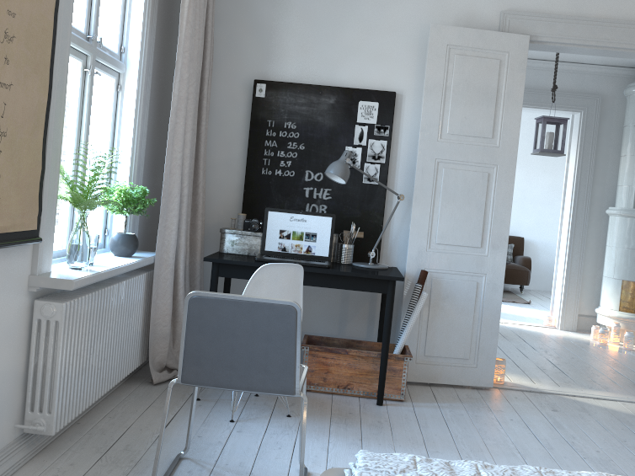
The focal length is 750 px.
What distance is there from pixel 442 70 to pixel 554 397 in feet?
7.45

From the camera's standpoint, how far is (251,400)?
13.8ft

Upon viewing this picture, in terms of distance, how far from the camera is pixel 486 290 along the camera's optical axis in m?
4.94

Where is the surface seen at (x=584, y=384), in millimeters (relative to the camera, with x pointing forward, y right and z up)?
(5456, 1929, -1060)

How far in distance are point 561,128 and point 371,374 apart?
3045 mm

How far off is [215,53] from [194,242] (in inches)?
51.3

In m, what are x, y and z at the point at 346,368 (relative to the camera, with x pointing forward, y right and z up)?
(4.48, 0.17, -0.78)

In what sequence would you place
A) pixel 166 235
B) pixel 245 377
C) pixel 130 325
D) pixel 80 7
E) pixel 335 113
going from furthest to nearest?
pixel 335 113 → pixel 166 235 → pixel 130 325 → pixel 80 7 → pixel 245 377

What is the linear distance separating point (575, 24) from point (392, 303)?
2244 mm

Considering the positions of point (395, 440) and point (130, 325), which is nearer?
point (395, 440)

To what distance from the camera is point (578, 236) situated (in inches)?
312

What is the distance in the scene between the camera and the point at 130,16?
4132 mm

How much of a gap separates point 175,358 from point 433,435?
5.30 feet

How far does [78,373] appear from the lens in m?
3.28

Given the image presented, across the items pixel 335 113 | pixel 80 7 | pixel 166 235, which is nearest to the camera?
pixel 80 7

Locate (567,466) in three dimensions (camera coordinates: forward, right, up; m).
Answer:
(3.62, 1.20, -1.09)

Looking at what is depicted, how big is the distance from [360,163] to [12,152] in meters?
2.71

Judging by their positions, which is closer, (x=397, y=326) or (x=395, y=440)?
(x=395, y=440)

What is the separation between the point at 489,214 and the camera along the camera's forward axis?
16.1 ft

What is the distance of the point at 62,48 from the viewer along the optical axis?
3.02 metres

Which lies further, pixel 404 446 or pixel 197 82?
pixel 197 82

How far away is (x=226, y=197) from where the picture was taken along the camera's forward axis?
5.06 m

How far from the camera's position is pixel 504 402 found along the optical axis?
472 centimetres
